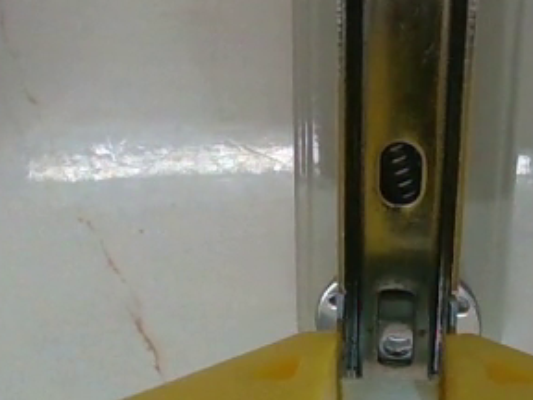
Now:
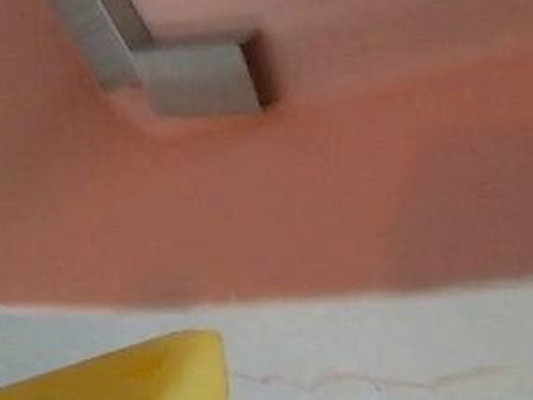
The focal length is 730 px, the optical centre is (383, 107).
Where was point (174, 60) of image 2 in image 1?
out of view
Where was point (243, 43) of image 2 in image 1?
out of view
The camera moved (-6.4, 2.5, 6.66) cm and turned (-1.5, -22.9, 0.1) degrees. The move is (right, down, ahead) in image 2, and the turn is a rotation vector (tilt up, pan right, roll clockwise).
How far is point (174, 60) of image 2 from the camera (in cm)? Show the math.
Same point in image 1: out of view, so can't triangulate
Depth ≈ 12.6 cm
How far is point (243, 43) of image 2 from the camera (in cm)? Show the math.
Same point in image 1: out of view, so can't triangulate
Depth ≈ 11.8 cm
